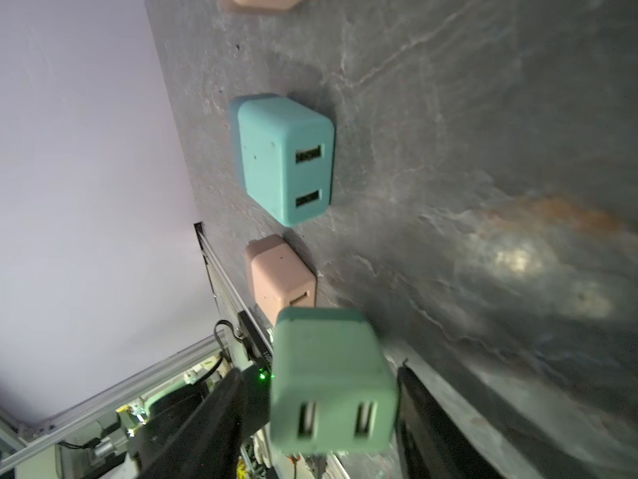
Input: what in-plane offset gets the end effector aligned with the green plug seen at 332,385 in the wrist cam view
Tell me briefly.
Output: 5mm to the right and 12mm up, roughly.
